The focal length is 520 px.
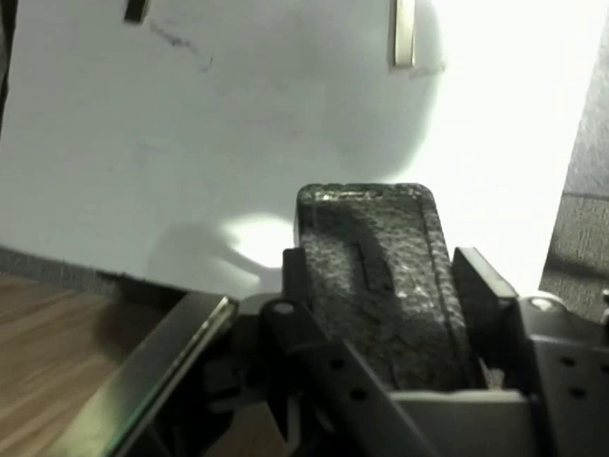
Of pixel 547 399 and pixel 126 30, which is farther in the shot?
pixel 126 30

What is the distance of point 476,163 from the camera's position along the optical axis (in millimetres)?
252

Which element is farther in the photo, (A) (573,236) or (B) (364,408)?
(A) (573,236)

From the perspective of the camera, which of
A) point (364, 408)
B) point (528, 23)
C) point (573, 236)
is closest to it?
point (364, 408)

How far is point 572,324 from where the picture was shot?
0.379 feet

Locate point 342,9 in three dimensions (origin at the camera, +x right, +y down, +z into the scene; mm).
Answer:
(19, -109, 259)

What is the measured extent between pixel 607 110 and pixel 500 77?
0.306ft

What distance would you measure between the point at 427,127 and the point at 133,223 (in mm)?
160

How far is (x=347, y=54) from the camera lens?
25.9cm

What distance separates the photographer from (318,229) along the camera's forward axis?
6.41 inches

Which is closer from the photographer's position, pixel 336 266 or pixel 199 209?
pixel 336 266

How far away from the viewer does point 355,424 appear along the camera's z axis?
7.9cm

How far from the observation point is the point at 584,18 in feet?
0.80

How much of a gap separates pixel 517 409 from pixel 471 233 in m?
0.17

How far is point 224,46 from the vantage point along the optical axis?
26.7 cm

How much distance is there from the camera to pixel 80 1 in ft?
0.91

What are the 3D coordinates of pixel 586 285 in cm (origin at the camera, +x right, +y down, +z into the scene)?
(58.9, 11.8, 109.9)

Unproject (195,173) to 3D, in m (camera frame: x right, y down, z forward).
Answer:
(-0.057, -0.029, 0.271)

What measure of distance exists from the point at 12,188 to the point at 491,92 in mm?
260

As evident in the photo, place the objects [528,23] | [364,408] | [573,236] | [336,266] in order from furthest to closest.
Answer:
[573,236] > [528,23] > [336,266] > [364,408]

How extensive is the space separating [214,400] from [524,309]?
7.2 centimetres

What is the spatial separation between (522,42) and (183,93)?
16.9 cm

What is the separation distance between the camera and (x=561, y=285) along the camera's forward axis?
1.10m
